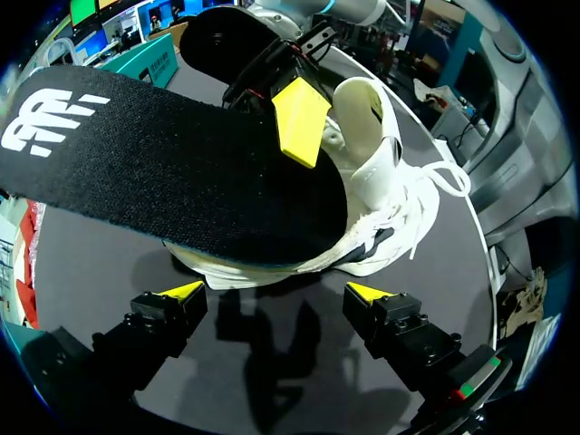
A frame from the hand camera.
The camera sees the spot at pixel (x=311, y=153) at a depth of 8.1 cm.
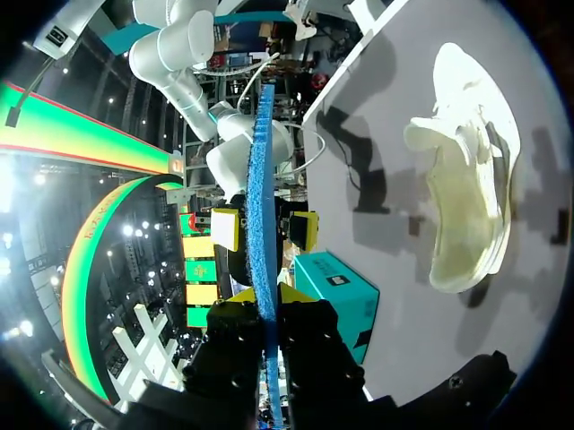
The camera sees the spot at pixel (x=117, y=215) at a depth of 370.1 cm.
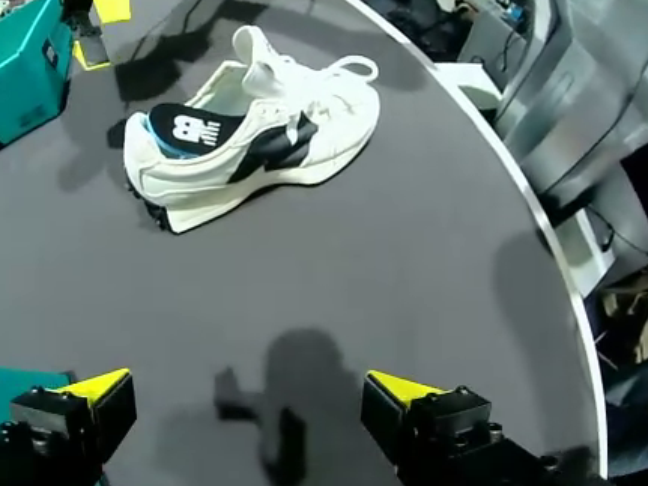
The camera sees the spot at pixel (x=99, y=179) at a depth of 31.1 cm.
